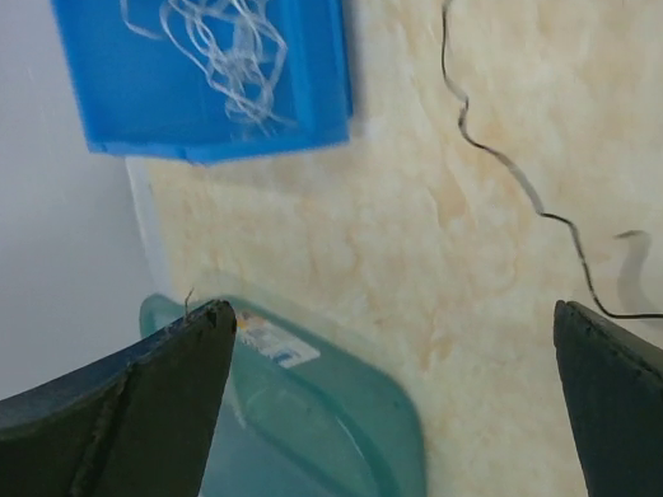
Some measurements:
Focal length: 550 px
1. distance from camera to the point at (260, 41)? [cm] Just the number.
42.4
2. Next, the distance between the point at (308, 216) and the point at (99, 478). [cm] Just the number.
39.0
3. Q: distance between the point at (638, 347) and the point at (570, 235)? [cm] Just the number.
20.7
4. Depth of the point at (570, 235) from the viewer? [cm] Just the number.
29.5
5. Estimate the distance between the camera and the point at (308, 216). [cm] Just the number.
47.3
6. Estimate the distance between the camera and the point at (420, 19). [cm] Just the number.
32.8
